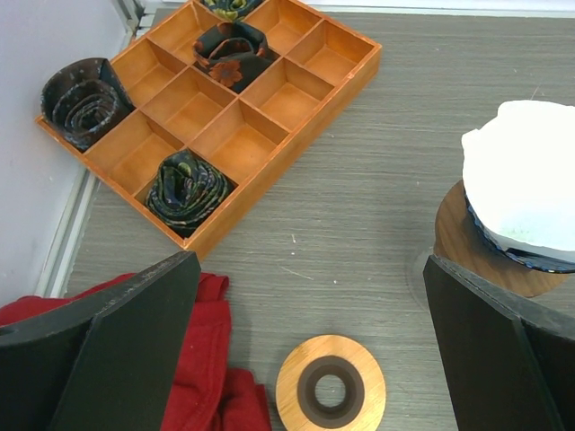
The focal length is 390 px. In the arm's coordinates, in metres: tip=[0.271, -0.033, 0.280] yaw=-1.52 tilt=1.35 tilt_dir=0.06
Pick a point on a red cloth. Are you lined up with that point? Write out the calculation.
Red cloth: at (218, 400)
Spot straight below the gripper: (314, 354)
Gap right in the picture ≈ -0.082 m
Gap up in the picture ≈ -0.040 m
Picture right, in the arm's axes = (cos(yaw), sin(yaw)) = (cos(-1.52), sin(-1.52)) = (0.051, -0.999)
Picture up, in the arm's axes = (-sin(yaw), cos(yaw)) = (0.999, 0.051)
Move = gap right * picture right + gap up * picture up = -0.082 * (0.051, -0.999) + (-0.040) * (0.999, 0.051) = (-0.044, 0.080) m
Target = tip + move = (0.271, -0.033) + (-0.044, 0.080) = (0.227, 0.047) m
Length of the move = sqrt((-0.044)^2 + 0.080^2) = 0.091 m
Lined up (within 0.02 m)? 0.091 >= 0.02, so no
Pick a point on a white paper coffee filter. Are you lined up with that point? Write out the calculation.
White paper coffee filter: at (565, 183)
Spot straight below the gripper: (314, 354)
Gap right in the picture ≈ 0.139 m
Gap up in the picture ≈ 0.062 m
Picture right, in the arm's axes = (cos(yaw), sin(yaw)) = (cos(-1.52), sin(-1.52)) = (0.051, -0.999)
Picture up, in the arm's axes = (-sin(yaw), cos(yaw)) = (0.999, 0.051)
Move = gap right * picture right + gap up * picture up = 0.139 * (0.051, -0.999) + 0.062 * (0.999, 0.051) = (0.069, -0.136) m
Target = tip + move = (0.271, -0.033) + (0.069, -0.136) = (0.340, -0.169) m
Length of the move = sqrt(0.069^2 + (-0.136)^2) = 0.153 m
Lined up (within 0.02 m)? 0.153 >= 0.02, so no
